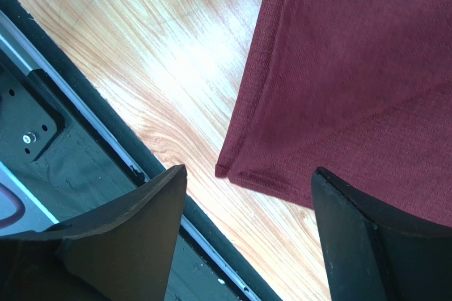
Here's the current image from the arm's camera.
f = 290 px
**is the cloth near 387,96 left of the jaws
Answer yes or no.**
No

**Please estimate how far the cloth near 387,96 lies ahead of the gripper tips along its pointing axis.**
5 centimetres.

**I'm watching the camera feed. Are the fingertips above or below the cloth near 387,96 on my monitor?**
Below.

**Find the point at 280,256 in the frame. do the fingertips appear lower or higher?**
Higher.

